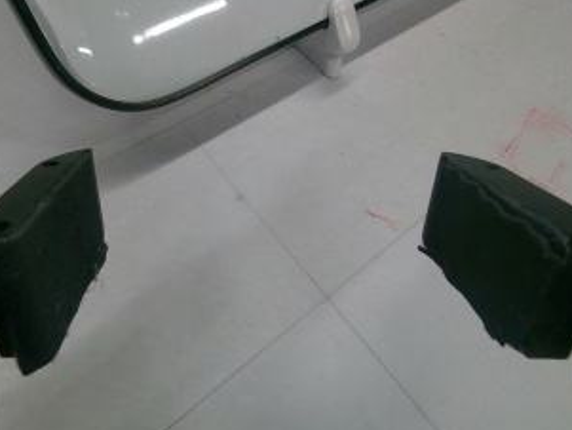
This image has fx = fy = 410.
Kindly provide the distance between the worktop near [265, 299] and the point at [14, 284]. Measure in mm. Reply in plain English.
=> Going straight from the worktop near [265, 299] to the point at [14, 284] covers 92 millimetres.
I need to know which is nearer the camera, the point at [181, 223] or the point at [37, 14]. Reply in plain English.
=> Weighing the point at [181, 223] against the point at [37, 14] for camera distance, the nearer is the point at [37, 14].
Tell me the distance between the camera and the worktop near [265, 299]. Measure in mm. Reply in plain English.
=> The camera sees the worktop near [265, 299] at a depth of 146 millimetres.
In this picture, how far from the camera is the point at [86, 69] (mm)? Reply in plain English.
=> From the viewpoint of this photo, the point at [86, 69] is 121 millimetres away.
